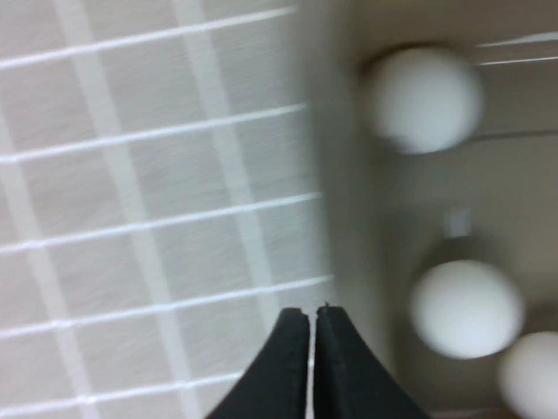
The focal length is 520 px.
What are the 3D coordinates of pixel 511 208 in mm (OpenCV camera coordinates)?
(102, -1, 228)

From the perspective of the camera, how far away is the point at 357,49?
8.61 inches

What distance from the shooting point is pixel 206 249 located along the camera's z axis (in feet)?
0.767

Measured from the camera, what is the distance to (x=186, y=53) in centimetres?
22.0

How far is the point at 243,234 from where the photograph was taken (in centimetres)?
23.2

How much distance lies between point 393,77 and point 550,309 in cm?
12.8

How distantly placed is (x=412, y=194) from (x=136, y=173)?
12.0 cm

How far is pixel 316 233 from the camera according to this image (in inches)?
9.12

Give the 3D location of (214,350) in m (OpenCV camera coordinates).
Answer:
(-0.030, 0.065, 0.242)

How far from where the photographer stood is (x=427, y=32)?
0.217 m

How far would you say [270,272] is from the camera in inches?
9.26

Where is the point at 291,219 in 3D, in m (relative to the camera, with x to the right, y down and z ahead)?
(0.006, 0.004, 0.231)

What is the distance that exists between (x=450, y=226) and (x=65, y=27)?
18.2 centimetres

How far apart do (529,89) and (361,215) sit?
8.8 centimetres

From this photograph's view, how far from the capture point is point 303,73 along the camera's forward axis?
221mm

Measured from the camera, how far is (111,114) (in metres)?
0.225

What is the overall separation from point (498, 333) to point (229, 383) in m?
0.121

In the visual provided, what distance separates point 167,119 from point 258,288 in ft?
0.275
